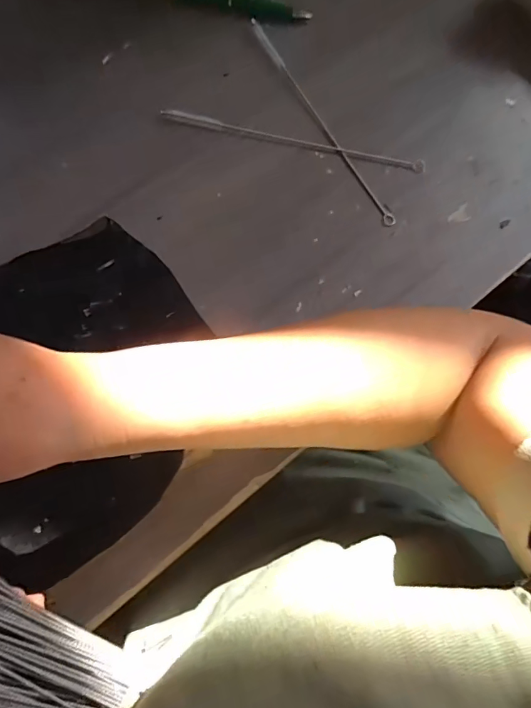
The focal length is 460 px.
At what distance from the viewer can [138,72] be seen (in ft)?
1.394

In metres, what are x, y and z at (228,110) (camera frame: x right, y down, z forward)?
(-0.034, -0.220, 0.413)

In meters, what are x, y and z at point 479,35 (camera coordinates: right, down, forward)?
(0.197, -0.294, 0.422)

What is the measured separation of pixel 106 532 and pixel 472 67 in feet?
1.665

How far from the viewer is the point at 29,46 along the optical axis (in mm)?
424

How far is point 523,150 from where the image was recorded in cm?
41.3

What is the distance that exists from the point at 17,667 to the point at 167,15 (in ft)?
1.703

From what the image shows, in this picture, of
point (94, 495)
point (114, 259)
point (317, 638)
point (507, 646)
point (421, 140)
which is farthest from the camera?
point (421, 140)

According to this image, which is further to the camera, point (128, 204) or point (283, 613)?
point (128, 204)

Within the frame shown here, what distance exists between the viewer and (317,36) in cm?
42.9

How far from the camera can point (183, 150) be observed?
1.322 feet

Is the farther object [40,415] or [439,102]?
[439,102]

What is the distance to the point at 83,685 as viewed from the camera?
23.1cm

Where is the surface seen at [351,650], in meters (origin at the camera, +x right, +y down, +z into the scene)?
(0.030, 0.103, 0.158)

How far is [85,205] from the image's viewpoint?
0.389 meters

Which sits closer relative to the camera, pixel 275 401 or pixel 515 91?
pixel 275 401

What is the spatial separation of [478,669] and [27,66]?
0.539m

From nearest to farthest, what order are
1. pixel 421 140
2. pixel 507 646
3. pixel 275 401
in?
1. pixel 507 646
2. pixel 275 401
3. pixel 421 140

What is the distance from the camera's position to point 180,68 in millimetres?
427

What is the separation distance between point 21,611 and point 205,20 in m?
0.492

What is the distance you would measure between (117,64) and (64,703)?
0.488 m

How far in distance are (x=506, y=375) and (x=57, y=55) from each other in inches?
18.49

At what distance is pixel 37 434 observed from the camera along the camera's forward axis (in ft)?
0.614
